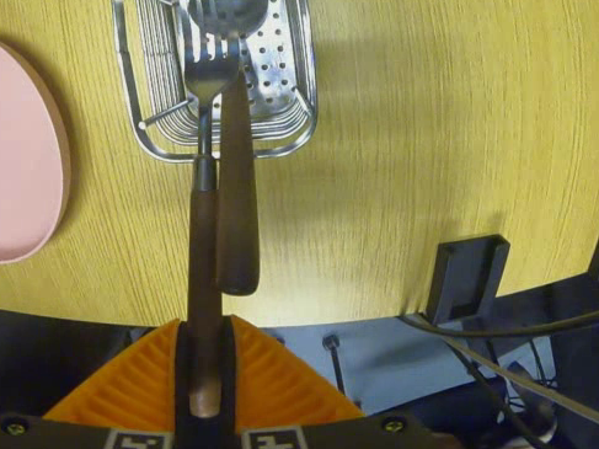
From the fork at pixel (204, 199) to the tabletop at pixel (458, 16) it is 21 centimetres.
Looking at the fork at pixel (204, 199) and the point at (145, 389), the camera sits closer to the point at (145, 389).
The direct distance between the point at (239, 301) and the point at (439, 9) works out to 28 centimetres.
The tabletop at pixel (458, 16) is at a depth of 21 centimetres.
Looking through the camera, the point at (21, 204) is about 26 centimetres away.
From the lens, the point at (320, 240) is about 28 centimetres away.
